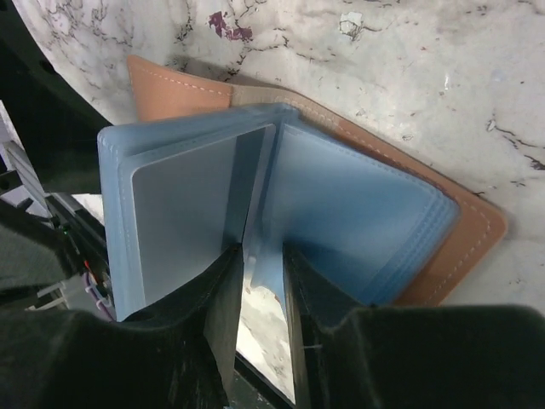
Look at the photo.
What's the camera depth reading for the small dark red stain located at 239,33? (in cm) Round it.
13 cm.
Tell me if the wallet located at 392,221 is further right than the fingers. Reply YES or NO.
YES.
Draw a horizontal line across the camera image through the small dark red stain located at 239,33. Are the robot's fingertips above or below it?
Below.
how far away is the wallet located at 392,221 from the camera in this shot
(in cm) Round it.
11 cm.
